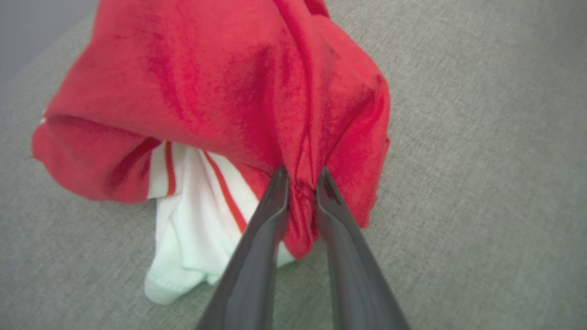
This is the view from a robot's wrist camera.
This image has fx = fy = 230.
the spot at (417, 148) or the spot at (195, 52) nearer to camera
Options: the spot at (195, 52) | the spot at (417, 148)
the spot at (195, 52)
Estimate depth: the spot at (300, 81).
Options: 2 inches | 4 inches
4 inches
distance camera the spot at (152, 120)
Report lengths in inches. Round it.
3 inches
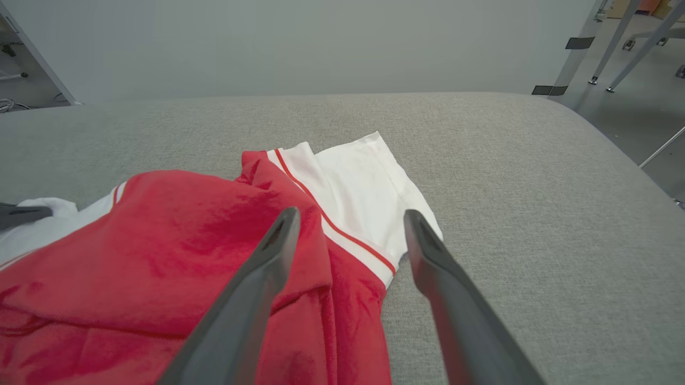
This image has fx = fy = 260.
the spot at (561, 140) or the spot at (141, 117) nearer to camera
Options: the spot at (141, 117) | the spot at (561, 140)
the spot at (561, 140)
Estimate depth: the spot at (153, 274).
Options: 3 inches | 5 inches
5 inches
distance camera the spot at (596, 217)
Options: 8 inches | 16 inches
8 inches
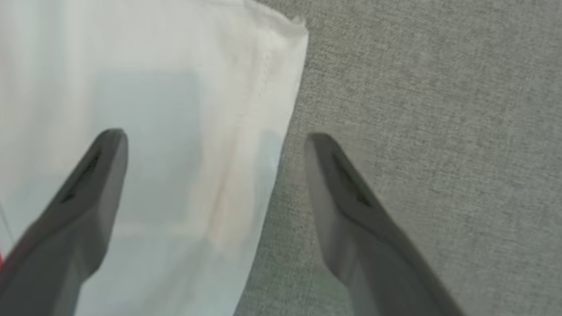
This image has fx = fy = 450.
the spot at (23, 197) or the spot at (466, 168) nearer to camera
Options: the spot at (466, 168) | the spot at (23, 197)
the spot at (23, 197)
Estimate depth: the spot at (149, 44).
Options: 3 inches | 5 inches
5 inches
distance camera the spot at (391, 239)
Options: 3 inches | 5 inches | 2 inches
3 inches
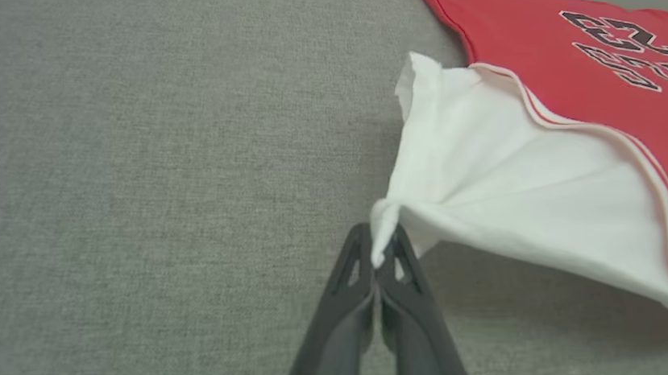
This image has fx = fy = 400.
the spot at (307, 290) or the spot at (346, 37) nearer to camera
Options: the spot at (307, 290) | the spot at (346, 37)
the spot at (307, 290)
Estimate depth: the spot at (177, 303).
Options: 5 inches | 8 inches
5 inches
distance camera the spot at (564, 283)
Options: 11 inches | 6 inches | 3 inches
6 inches
